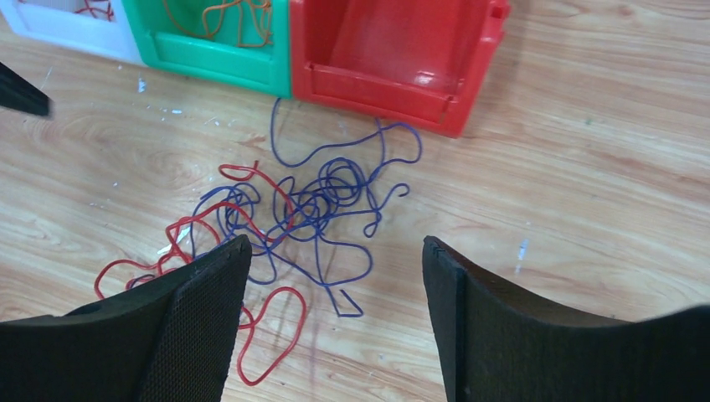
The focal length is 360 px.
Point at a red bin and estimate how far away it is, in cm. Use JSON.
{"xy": [390, 56], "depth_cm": 27.8}
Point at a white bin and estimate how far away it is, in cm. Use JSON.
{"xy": [74, 27], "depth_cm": 27.0}
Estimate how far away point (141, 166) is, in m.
0.30
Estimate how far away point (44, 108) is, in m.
0.16
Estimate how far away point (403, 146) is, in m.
0.27
